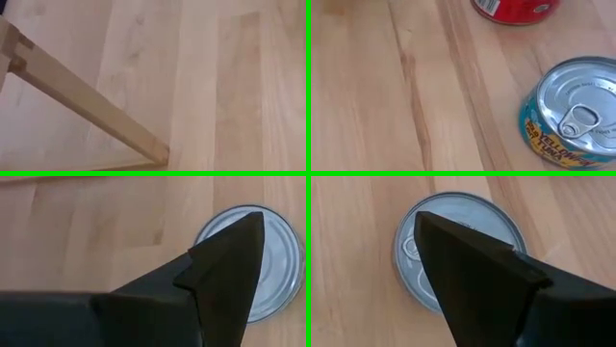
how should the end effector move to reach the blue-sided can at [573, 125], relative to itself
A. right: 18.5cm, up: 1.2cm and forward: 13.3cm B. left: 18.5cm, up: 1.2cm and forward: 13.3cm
A
